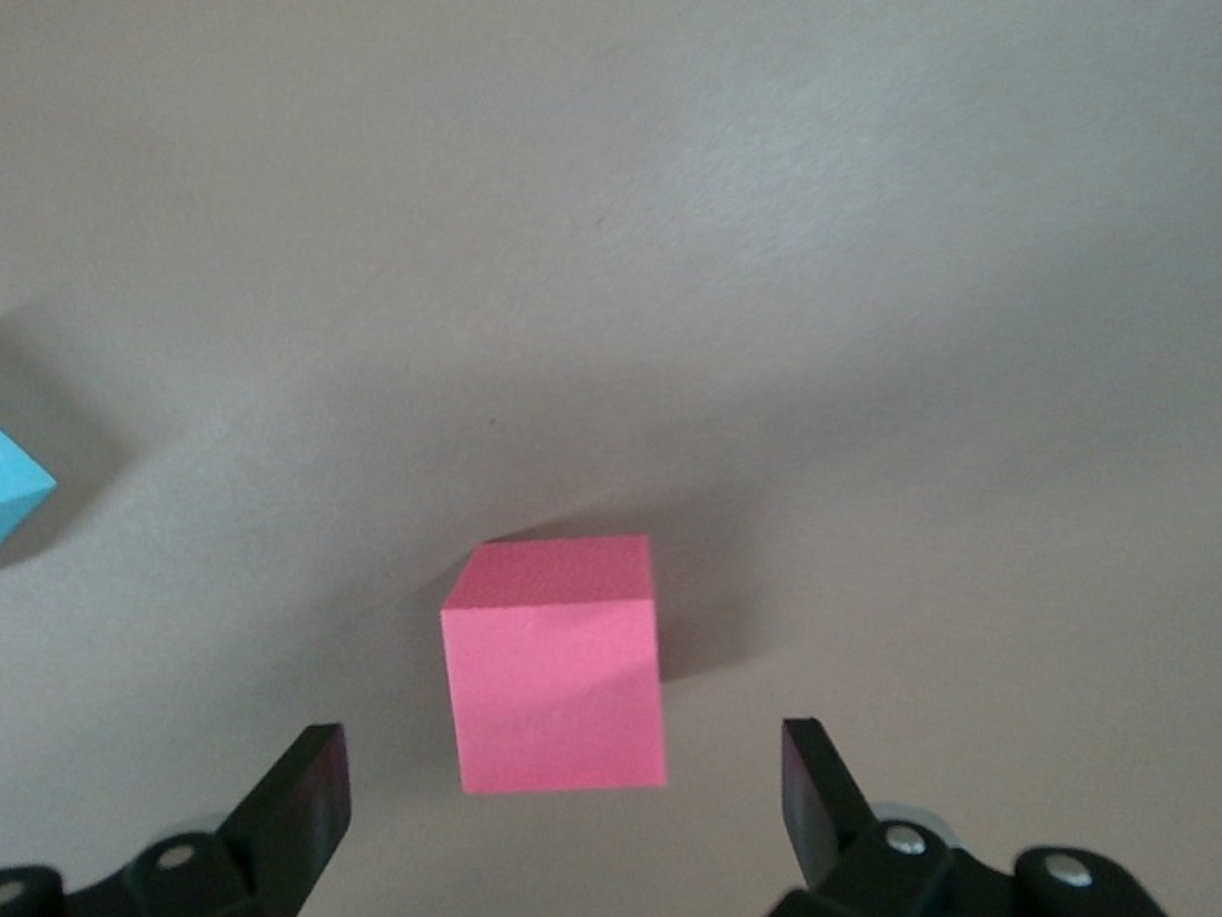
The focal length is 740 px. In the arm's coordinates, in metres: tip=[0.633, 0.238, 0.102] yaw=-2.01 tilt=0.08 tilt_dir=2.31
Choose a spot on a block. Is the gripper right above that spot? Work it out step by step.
Block: at (548, 621)
Where the gripper would land: (580, 643)
Error right in the image ≈ -0.009 m
Error up in the image ≈ 0.006 m
Image right, in the arm's axes = (cos(yaw), sin(yaw)) = (cos(-2.01), sin(-2.01)) = (-0.425, -0.905)
Image up, in the arm's axes = (-sin(yaw), cos(yaw)) = (0.905, -0.425)
Move = error right · image right + error up · image up = -0.009 · (-0.425, -0.905) + 0.006 · (0.905, -0.425) = (0.009, 0.006) m
Target = tip + move = (0.633, 0.238) + (0.009, 0.006) = (0.642, 0.244) m
Length of the move = √(0.009² + 0.006²) = 0.011 m
Lined up (within 0.02 m)? 0.011 < 0.02, so yes
